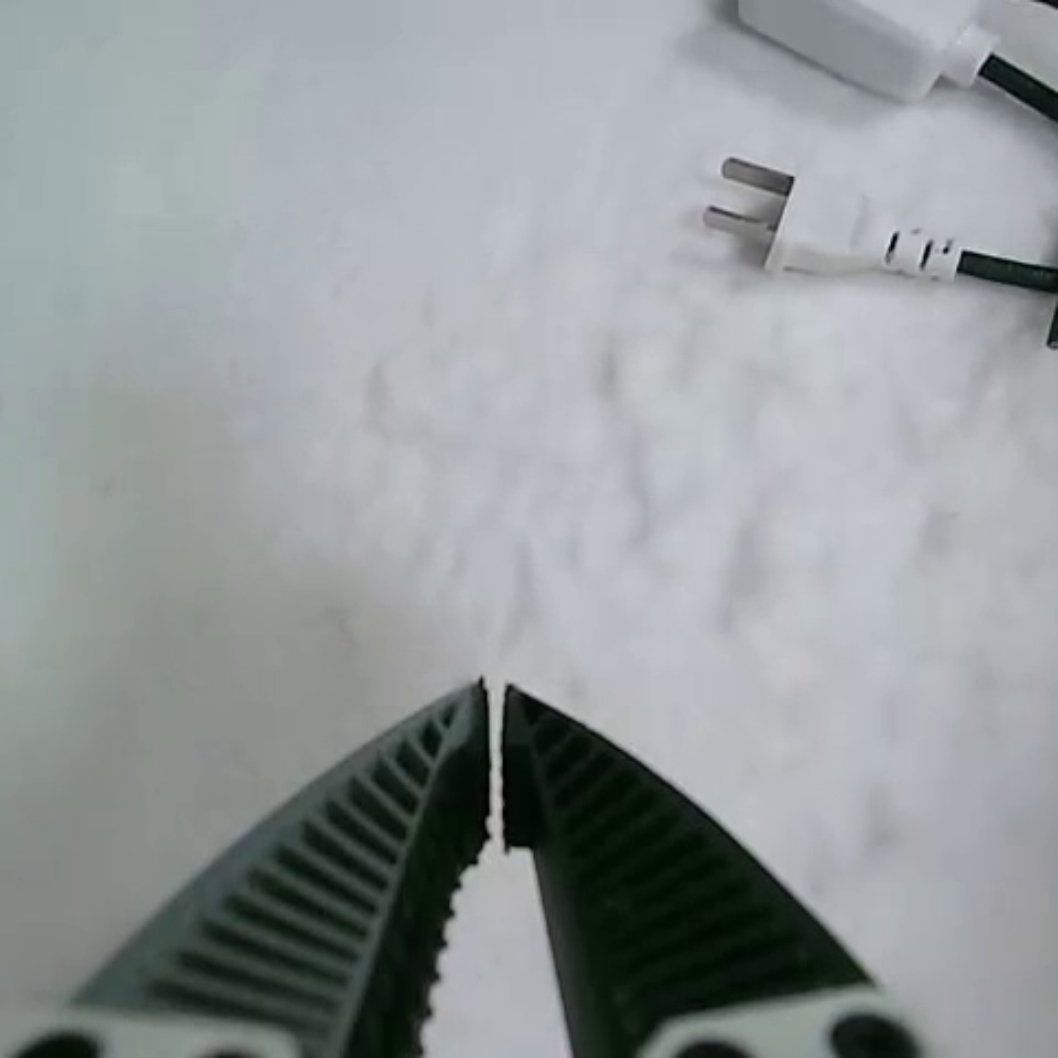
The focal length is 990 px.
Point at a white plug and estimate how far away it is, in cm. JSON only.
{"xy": [891, 45], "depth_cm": 21.0}
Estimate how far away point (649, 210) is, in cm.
22.2
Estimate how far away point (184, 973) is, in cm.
7.9
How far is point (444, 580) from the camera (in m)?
0.20
